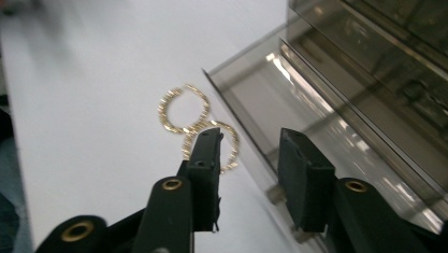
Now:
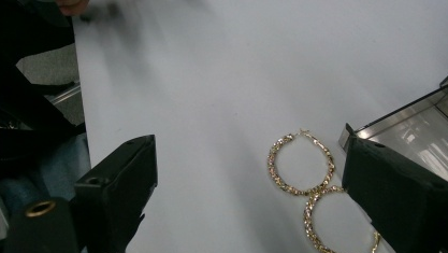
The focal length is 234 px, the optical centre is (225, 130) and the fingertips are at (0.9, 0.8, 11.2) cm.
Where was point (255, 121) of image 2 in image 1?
[152, 82]
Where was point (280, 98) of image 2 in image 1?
[172, 62]
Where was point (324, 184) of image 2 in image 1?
[201, 120]
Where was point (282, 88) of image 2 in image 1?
[174, 55]
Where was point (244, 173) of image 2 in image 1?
[142, 124]
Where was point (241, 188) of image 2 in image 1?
[140, 136]
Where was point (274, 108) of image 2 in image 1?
[167, 70]
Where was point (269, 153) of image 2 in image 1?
[162, 105]
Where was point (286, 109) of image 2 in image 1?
[176, 70]
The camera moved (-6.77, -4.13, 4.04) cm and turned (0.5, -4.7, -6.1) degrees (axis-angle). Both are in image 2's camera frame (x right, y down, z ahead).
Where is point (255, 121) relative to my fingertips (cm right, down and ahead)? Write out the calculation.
Same point in image 1: (152, 82)
Lens distortion: small
Without the rotation = (152, 82) rotated by (-0.5, 4.7, 6.1) degrees = (178, 79)
Shift in x = 178 - 255 = -77 px
Pixels from centre = 178 - 225 = -47 px
Depth = (focal length · move right - pixels from centre · move ahead) / shift = (234 · (-6.77) - (-47) · 4.04) / (-77) = (-1584.18 - (-189.88)) / (-77) = -1394.3 / (-77) = 18.1 cm
Right of the camera = (x - centre x) · depth / focal length = (255 - 225) · 18.1 / 234 = 2.3 cm
Down from the camera = (y - centre y) · depth / focal length = (121 - 130) · 18.1 / 234 = -0.7 cm
Offset = (right, down, depth) - fingertips = (2.3, -0.7, 18.1) - (0.9, 0.8, 11.2) = (1.4, -1.5, 6.9) cm
Between the fingers? no
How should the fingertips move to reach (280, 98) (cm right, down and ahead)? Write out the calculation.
Same point in image 1: (172, 62)
Lens distortion: small
Without the rotation = (172, 62) rotated by (-0.5, 4.7, 6.1) degrees = (199, 61)
Shift in x = 199 - 280 = -81 px
Pixels from centre = 199 - 225 = -26 px
Depth = (focal length · move right - pixels from centre · move ahead) / shift = (234 · (-6.77) - (-26) · 4.04) / (-81) = (-1584.18 - (-105.04)) / (-81) = -1479.14 / (-81) = 18.3 cm
Right of the camera = (x - centre x) · depth / focal length = (280 - 225) · 18.3 / 234 = 4.3 cm
Down from the camera = (y - centre y) · depth / focal length = (98 - 130) · 18.3 / 234 = -2.5 cm
Offset = (right, down, depth) - fingertips = (4.3, -2.5, 18.3) - (0.9, 0.8, 11.2) = (3.4, -3.3, 7.1) cm
Between the fingers? no
